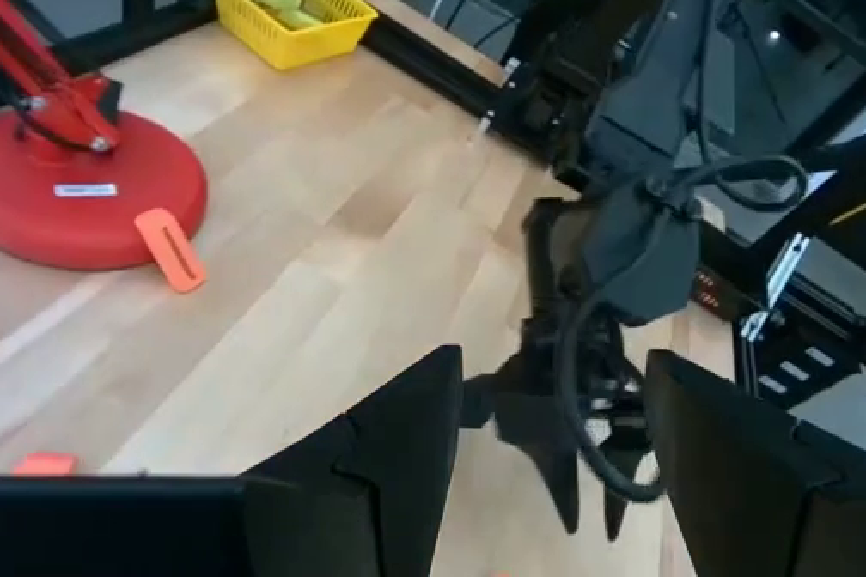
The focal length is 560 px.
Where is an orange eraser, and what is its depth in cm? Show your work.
Location: (157, 224)
Edges: (149, 209), (193, 288)
Size in the image = √((193 − 149)² + (288 − 209)²) = 90 px
True size ≈ 6.2 cm
Distance = focal length × true size / size in the image = 560 × 6.2 / 90 = 38.6 cm
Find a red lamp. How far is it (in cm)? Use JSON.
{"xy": [69, 165], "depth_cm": 38.5}
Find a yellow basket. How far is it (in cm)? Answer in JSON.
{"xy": [291, 47], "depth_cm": 58.5}
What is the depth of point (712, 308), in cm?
70.6
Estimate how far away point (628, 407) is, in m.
0.33
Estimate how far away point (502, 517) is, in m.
0.41
